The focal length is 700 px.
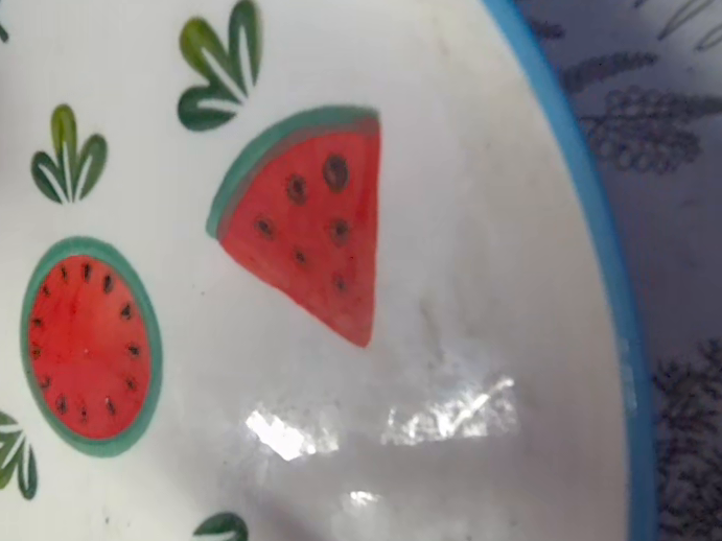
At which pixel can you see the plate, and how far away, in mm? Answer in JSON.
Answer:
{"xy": [207, 354], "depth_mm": 123}

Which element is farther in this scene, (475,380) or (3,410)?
(3,410)

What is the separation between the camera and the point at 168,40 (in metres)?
0.120

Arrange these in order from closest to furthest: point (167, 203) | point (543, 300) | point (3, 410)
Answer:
1. point (543, 300)
2. point (167, 203)
3. point (3, 410)

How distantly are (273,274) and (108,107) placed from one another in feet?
0.149

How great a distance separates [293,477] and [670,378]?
0.057m

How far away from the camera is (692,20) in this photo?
9.8 centimetres

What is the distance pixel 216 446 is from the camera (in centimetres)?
12.3

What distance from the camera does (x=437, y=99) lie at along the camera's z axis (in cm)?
9.9

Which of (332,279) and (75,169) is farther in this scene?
(75,169)

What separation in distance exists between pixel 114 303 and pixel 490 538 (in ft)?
0.258

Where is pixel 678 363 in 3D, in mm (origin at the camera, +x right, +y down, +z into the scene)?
(40, 12, 100)

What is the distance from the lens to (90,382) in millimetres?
136

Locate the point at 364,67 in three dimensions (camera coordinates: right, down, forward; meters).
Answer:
(-0.001, -0.027, 0.105)

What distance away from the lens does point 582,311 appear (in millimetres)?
90

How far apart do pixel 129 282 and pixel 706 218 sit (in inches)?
3.68

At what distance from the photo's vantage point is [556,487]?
0.094 metres

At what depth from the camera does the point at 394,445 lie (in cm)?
10.8
